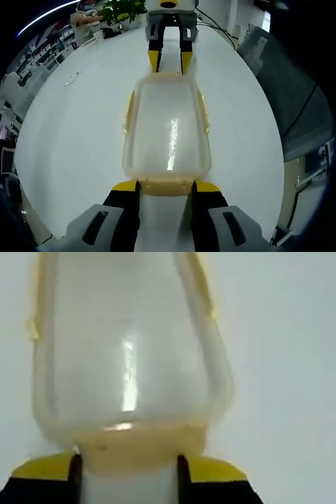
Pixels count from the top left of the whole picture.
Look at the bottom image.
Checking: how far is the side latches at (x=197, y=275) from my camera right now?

about 18.3 cm

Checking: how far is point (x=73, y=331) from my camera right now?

about 15.4 cm

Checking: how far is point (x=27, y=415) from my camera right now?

about 13.3 cm

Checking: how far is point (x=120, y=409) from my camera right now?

about 14.2 cm

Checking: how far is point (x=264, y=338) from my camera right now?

about 17.3 cm

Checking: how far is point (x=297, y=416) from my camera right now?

about 15.6 cm

